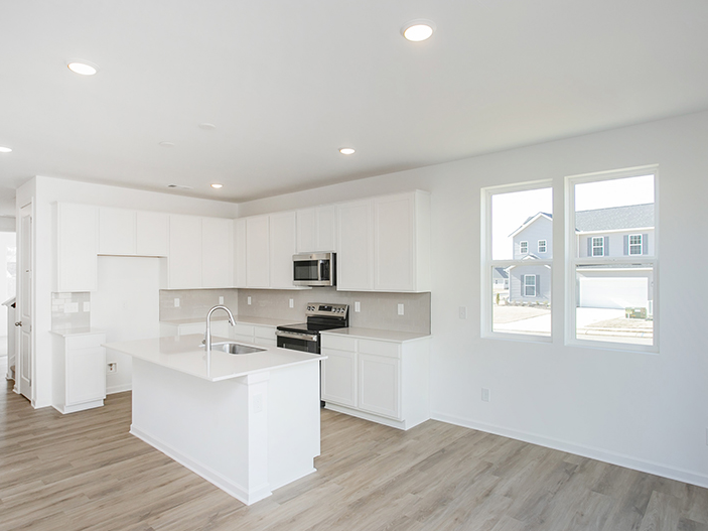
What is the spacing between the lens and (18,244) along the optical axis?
5537 mm

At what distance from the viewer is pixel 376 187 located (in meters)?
5.21

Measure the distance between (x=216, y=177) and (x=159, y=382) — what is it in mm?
2334

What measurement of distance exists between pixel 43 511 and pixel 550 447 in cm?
362

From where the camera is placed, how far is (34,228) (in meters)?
4.95

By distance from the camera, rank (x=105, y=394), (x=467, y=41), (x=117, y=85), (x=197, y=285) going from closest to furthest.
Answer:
(x=467, y=41) < (x=117, y=85) < (x=105, y=394) < (x=197, y=285)

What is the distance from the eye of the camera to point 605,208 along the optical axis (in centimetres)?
374

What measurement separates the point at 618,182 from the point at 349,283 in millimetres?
2632

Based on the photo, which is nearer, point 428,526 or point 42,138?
point 428,526

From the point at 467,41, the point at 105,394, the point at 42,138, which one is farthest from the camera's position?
the point at 105,394

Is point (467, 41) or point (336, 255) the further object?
point (336, 255)

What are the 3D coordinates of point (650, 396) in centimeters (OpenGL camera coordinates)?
(211, -94, -343)

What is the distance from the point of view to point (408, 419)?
436 cm

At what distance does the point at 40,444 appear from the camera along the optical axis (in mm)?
3900

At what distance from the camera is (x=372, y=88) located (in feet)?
9.05

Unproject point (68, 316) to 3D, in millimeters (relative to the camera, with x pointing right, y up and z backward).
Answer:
(-3175, -573, -5221)

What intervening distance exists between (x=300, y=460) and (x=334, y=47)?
2.66 meters

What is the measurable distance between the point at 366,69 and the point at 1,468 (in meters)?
3.77

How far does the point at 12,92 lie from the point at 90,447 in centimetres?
274

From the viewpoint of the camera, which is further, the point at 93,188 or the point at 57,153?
the point at 93,188

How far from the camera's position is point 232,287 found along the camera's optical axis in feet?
21.6

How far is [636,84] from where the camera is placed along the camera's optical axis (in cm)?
274

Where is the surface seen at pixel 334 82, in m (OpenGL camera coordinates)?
(-0.11, 1.03, -2.66)
